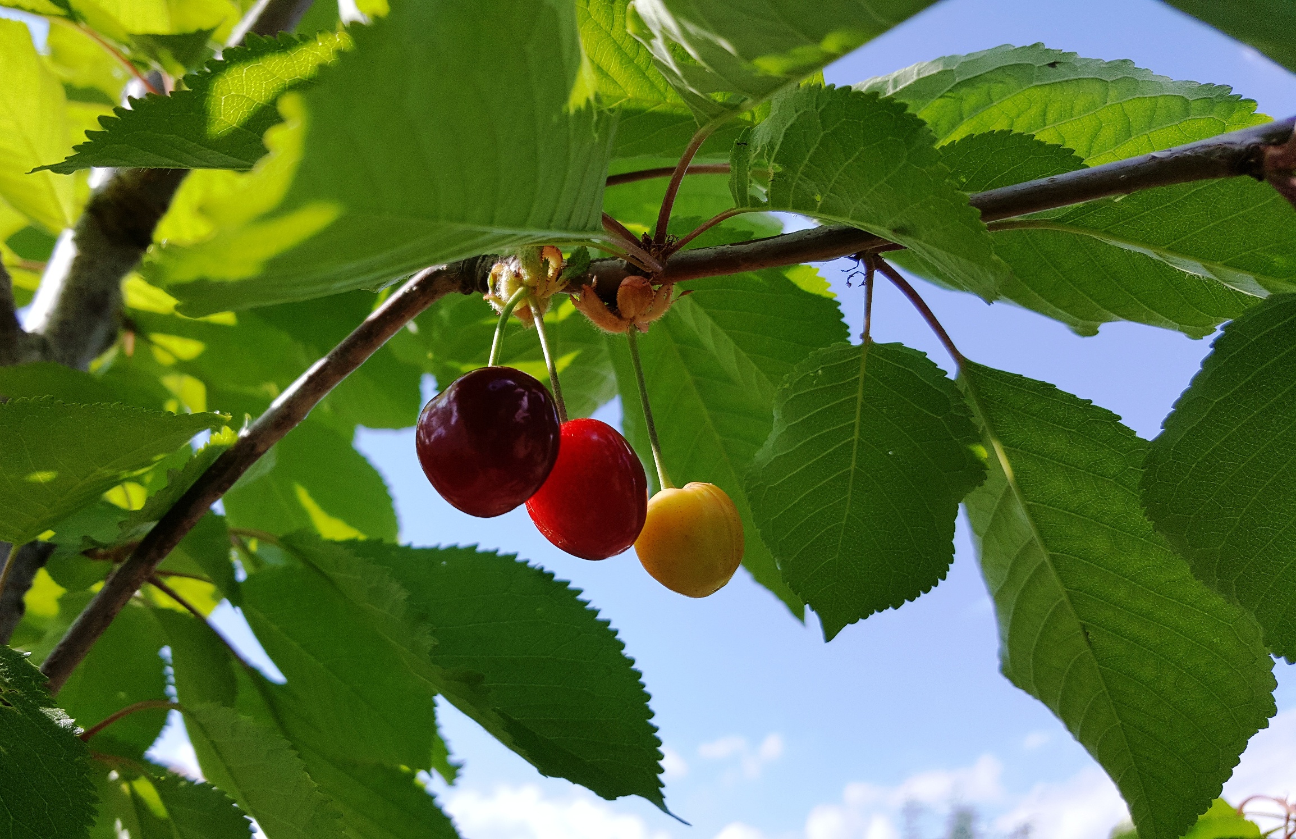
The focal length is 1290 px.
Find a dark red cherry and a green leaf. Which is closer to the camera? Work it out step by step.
Dark red cherry: pixel (489, 439), depth ≈ 18.2 cm
Green leaf: pixel (1062, 103), depth ≈ 21.4 cm
Depths: 18.2 < 21.4
Closer to the camera: dark red cherry
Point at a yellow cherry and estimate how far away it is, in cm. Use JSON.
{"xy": [691, 538], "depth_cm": 21.0}
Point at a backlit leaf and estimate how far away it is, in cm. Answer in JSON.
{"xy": [863, 480], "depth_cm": 20.7}
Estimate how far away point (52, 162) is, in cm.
29.4
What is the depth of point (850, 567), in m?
0.20
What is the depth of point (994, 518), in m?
0.23
